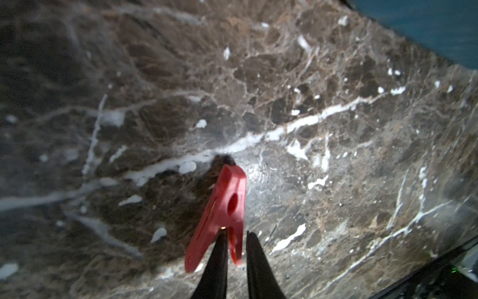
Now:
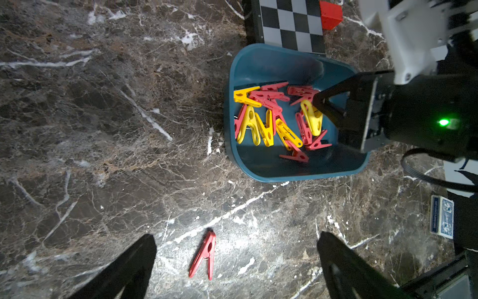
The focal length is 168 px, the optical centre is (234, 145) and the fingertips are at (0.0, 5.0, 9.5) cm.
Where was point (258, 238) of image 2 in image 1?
[321, 192]
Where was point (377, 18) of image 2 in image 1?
out of view
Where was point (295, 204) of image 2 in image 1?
[394, 138]
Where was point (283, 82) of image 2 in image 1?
out of view
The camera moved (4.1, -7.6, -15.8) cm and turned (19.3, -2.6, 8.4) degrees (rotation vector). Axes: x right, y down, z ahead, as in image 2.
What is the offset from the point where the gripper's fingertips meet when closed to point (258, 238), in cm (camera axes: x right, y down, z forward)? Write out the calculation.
Same point in image 1: (321, 192)
Lens distortion: small
Corrected for the turn = (321, 192) rotated by (-19.3, 2.6, -8.4) degrees = (358, 247)
Parallax in x = 358 - 258 = 100 px
Pixels from centre = 358 - 234 = 124 px
Depth = (focal length × move right - pixels from centre × move ahead) / parallax = (168 × 4.1 - 124 × (-15.8)) / 100 = (688.8 - (-1959.2)) / 100 = 2648 / 100 = 26.5 cm
Right of the camera ≈ 3.7 cm
Down from the camera ≈ 13.8 cm
Offset = (right, down, depth) - fingertips = (3.7, 13.8, 26.5) - (0.0, 5.0, 9.5) = (3.7, 8.8, 17.0) cm
Between the fingers? no
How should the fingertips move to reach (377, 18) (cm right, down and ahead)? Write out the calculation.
Same point in image 1: out of view, so can't triangulate
Depth by eye ≈ 14.8 cm
Right of the camera ≈ 12.7 cm
Down from the camera ≈ -10.5 cm
Offset = (right, down, depth) - fingertips = (12.7, -10.5, 14.8) - (0.0, 5.0, 9.5) = (12.7, -15.5, 5.3) cm
Between the fingers? no
